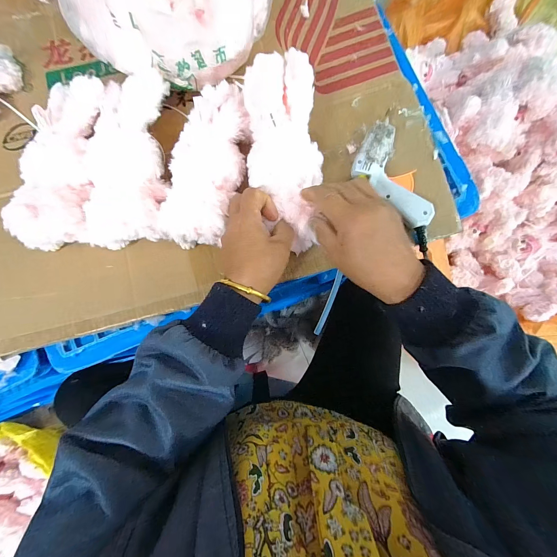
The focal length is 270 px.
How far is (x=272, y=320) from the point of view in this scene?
0.839 meters

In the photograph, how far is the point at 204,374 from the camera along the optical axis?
239 millimetres

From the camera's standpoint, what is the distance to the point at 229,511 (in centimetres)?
18.1

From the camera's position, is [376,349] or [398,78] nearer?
[398,78]

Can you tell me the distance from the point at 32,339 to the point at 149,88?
364 mm

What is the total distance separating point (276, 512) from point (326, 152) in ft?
1.297

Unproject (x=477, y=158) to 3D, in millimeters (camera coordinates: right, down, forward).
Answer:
(518, -313, 691)

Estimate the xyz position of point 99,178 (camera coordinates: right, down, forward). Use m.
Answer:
(-0.228, -0.128, 0.338)

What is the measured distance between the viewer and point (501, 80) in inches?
25.42

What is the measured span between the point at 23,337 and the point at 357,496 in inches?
16.97

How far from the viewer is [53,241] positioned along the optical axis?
1.078 feet

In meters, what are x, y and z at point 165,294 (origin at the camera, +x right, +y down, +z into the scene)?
(-0.153, 0.022, 0.360)

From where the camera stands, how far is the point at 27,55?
1.356 ft

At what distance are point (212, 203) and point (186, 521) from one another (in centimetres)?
28.2

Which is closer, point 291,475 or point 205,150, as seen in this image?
point 291,475

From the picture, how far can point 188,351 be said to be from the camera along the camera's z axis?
0.241m

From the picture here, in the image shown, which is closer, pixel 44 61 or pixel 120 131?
pixel 120 131

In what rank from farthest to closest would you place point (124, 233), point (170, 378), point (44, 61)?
1. point (44, 61)
2. point (124, 233)
3. point (170, 378)

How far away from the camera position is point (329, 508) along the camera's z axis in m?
0.198

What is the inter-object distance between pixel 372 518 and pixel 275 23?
0.601 m

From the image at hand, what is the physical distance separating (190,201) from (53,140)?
0.197 metres

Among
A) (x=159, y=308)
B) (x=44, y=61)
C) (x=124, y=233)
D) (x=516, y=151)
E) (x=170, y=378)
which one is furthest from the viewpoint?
(x=516, y=151)

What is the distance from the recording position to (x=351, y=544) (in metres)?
0.174
